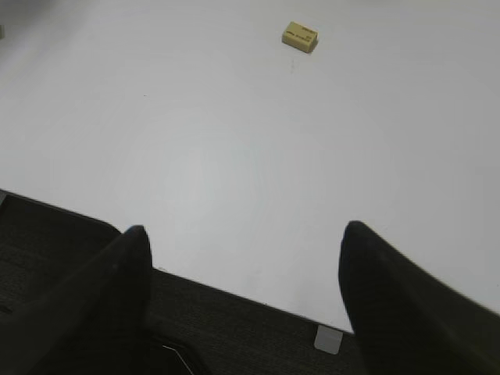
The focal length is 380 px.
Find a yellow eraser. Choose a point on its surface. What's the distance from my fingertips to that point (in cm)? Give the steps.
Where the fingertips would meet: pixel (247, 253), depth ≈ 12.1 cm
Yellow eraser: pixel (299, 37), depth ≈ 39.5 cm
Ahead = object depth - fingertip depth = 39.5 - 12.1 = 27.4 cm
Right of the fingertips ≈ 5.0 cm
Down from the fingertips ≈ -16.5 cm
Straight-line distance = sqrt(ahead^2 + right^2 + down^2) = sqrt(27.4^2 + 5.0^2 + (-16.5)^2) = 32.4 cm
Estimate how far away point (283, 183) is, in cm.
33.8
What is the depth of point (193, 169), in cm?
34.4
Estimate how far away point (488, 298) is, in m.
0.30
